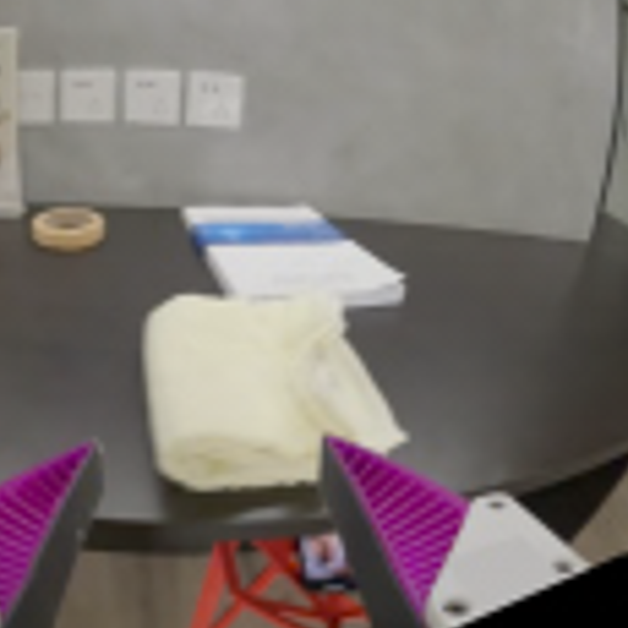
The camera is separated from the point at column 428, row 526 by 10.6cm.
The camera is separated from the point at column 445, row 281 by 67.9cm.
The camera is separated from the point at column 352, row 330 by 52.0cm.
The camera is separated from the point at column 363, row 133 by 79.9cm.
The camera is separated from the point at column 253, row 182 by 78.8cm.
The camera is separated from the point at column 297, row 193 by 81.9cm.
